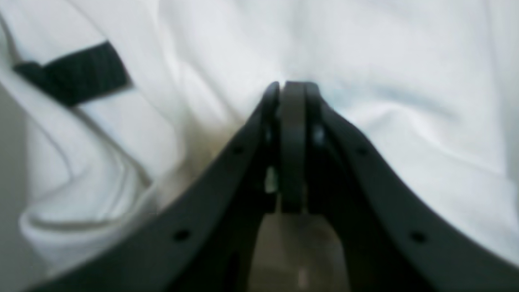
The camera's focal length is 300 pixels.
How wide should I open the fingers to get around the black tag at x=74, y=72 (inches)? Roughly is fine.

1

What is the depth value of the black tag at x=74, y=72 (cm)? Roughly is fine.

15

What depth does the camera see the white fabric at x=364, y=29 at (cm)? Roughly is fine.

13

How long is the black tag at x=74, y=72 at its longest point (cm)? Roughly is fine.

4

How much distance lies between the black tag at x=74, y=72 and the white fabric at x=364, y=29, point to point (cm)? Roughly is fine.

14

